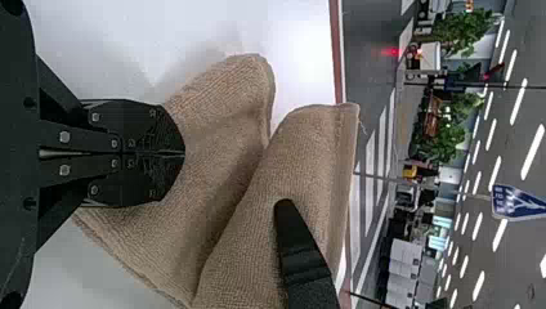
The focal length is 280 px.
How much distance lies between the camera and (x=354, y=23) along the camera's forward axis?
2.854m

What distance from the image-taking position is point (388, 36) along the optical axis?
13.258ft

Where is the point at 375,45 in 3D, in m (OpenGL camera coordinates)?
(1.317, 1.388, -3.577)

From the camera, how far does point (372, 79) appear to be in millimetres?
3706

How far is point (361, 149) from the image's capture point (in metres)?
3.769

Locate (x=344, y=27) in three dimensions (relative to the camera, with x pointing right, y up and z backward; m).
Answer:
(0.673, 1.188, -2.623)

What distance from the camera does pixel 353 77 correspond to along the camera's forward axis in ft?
9.996

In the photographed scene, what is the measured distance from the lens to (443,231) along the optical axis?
257.18 inches

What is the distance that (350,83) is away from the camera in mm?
3025

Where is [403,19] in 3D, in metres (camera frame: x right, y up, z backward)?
(2.263, 2.315, -4.797)

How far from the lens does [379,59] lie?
3.830 meters

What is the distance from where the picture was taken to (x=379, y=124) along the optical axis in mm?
4445
